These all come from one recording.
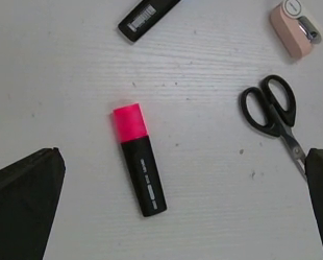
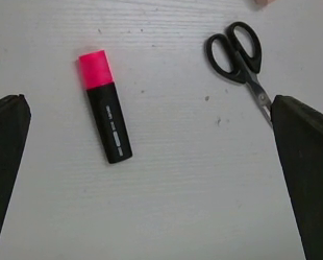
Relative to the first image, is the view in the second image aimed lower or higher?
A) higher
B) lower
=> B
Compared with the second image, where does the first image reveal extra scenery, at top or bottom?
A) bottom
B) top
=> B
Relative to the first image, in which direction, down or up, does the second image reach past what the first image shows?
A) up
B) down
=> B
